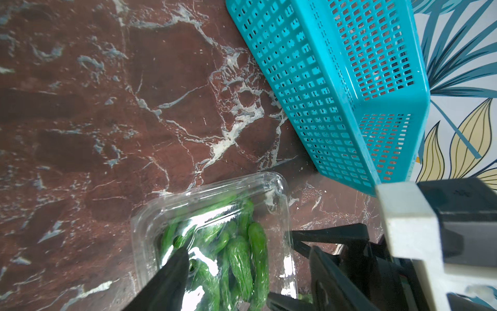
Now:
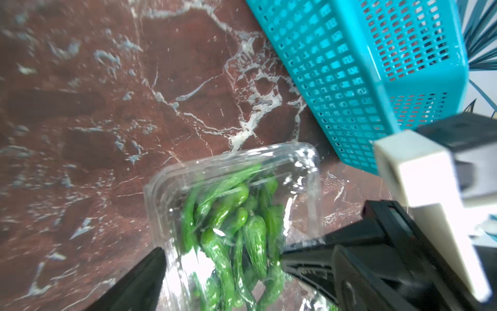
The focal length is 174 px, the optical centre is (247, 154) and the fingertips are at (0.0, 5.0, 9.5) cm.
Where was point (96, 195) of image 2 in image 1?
[70, 198]
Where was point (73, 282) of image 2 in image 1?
[37, 288]
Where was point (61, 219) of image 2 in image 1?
[29, 222]
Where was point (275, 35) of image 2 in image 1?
[259, 52]
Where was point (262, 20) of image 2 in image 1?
[247, 38]
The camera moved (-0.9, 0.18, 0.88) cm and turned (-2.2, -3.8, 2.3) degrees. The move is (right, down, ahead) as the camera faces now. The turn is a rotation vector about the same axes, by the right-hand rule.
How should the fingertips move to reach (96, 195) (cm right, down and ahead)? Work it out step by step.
Same point in image 1: (70, 198)
Lens distortion: small
Corrected for the turn = (70, 198) rotated by (2.2, 3.8, -2.3) degrees = (95, 195)
Parallax in x = 95 - 96 = -1 px, too small to triangulate
Estimated depth ~ 13.8 cm
Right of the camera ~ -12.0 cm
Down from the camera ~ 3.1 cm
From the fingertips = (right, down, depth) - fingertips = (-12.0, 3.1, 13.8) - (0.0, 5.0, 9.5) = (-12.0, -1.9, 4.3) cm
If I closed now, would that point be between the fingertips? no
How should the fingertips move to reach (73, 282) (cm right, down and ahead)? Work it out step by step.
Same point in image 1: (37, 288)
Lens distortion: small
Corrected for the turn = (37, 288) rotated by (2.2, 3.8, -2.3) degrees = (73, 276)
Parallax in y = 276 - 282 = -6 px, too small to triangulate
Estimated depth ~ 13.2 cm
Right of the camera ~ -13.3 cm
Down from the camera ~ 9.1 cm
From the fingertips = (right, down, depth) - fingertips = (-13.3, 9.1, 13.2) - (0.0, 5.0, 9.5) = (-13.3, 4.1, 3.7) cm
If I closed now, would that point be between the fingertips? no
